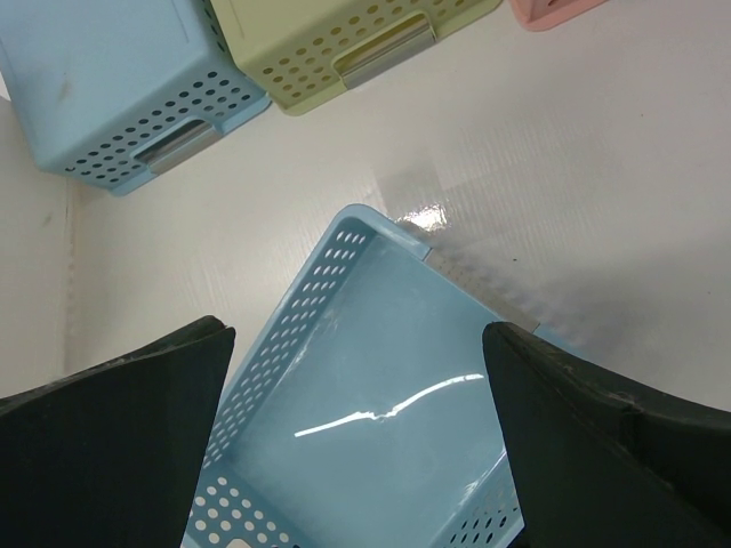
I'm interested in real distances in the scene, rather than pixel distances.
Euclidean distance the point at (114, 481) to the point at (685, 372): 368 millimetres
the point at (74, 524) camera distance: 71 millimetres
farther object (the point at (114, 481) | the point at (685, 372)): the point at (685, 372)
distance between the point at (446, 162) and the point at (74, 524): 337 millimetres
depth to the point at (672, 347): 321 millimetres
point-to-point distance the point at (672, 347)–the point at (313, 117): 336 millimetres
